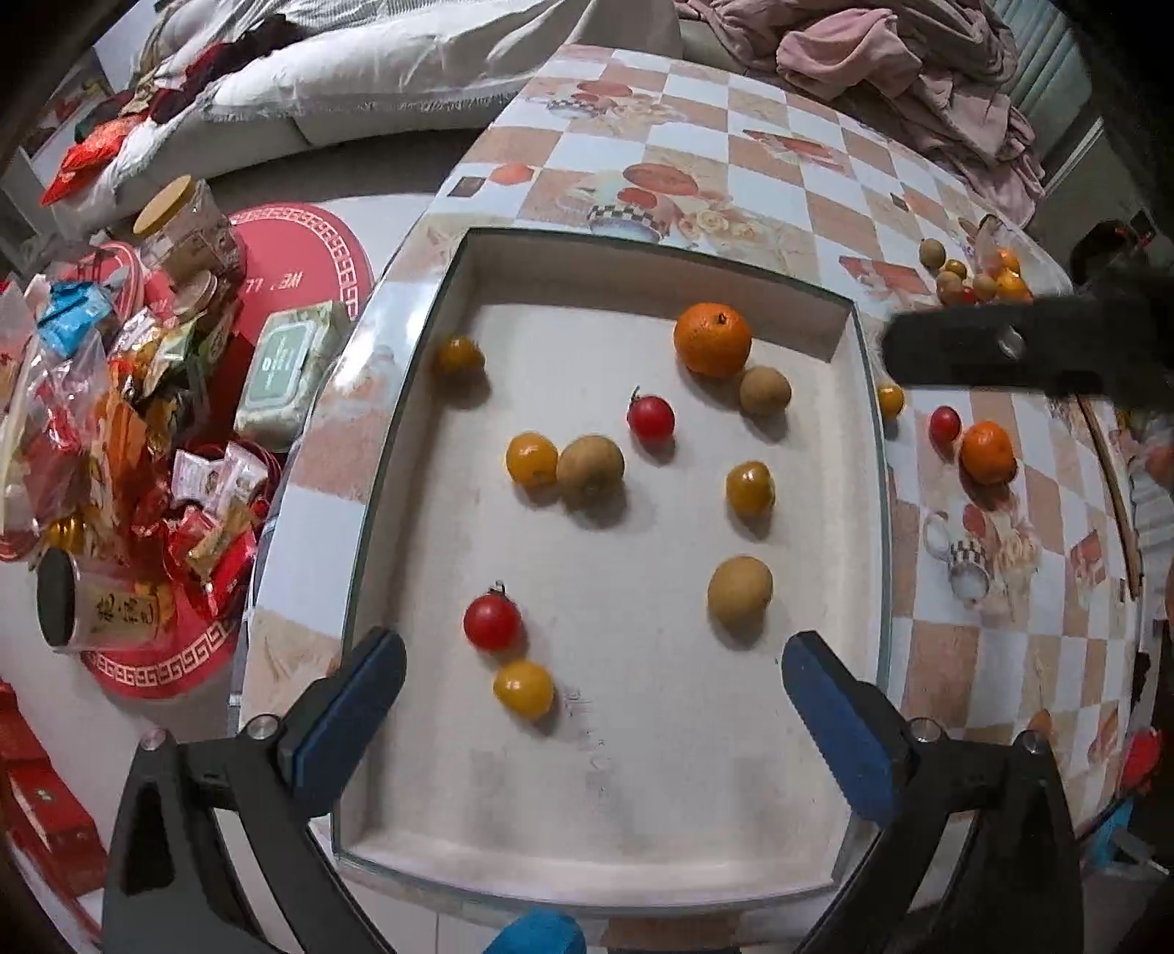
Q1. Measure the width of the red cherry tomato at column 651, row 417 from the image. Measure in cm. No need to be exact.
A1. 2 cm

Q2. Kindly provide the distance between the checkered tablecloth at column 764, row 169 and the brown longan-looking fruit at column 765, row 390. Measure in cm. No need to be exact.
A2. 24 cm

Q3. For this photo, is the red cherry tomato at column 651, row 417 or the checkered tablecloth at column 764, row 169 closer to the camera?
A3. The red cherry tomato

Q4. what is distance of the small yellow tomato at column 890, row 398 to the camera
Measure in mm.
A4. 201 mm

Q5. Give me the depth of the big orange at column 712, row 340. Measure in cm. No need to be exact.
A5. 19 cm

